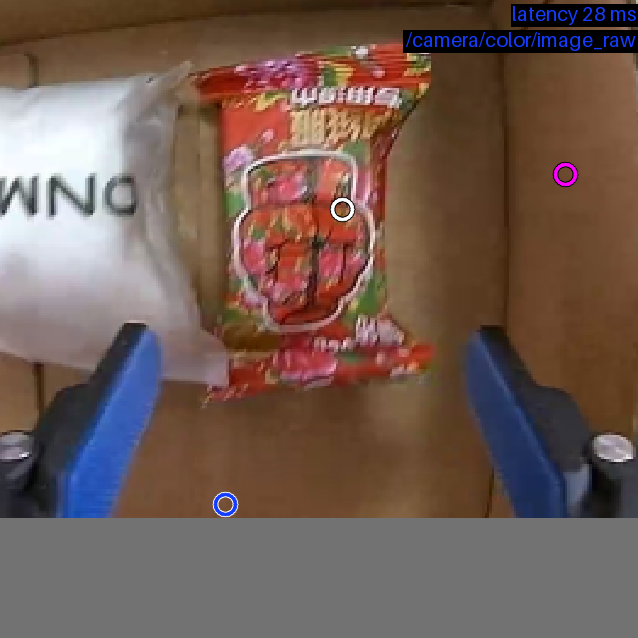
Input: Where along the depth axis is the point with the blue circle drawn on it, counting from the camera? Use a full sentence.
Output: The point with the blue circle drawn on it is at a depth of 22.2 centimetres.
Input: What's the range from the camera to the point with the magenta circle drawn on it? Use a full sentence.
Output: From where the picture was taken, the point with the magenta circle drawn on it is about 14.0 centimetres away.
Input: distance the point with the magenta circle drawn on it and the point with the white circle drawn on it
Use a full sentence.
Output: The vector from the point with the magenta circle drawn on it to the point with the white circle drawn on it has a length of 6.9 centimetres.
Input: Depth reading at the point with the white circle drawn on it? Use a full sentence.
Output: The point with the white circle drawn on it sits 17.4 centimetres from the camera.
